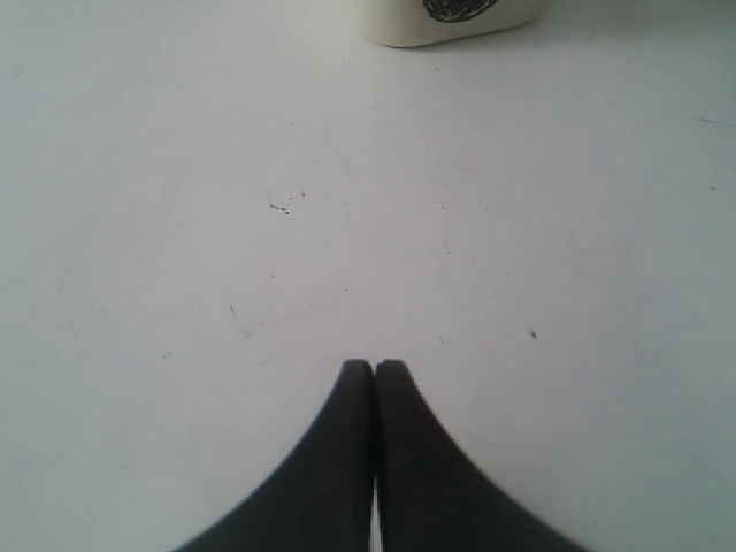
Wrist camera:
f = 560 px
> Depth of the surface at (536, 18) from the viewer?
18.7in from the camera.
> When you look at this picture and think about how far things are from the camera, which would you say is nearer, the surface at (173, 441) or the surface at (304, 115)?
The surface at (173, 441) is closer to the camera.
> For this image, determine the depth of the surface at (235, 58).
Looks like 17.9in.
> Identify whichever of the surface at (507, 87) and the surface at (579, 445) lies farther from the camera.
The surface at (507, 87) is deeper.
> What's the camera depth reading for the surface at (572, 114)?
Maybe 15.5in.
> In three-dimensional space, how far apart are the surface at (173, 441) and the surface at (536, 18)?
Best guess: 16.6in.
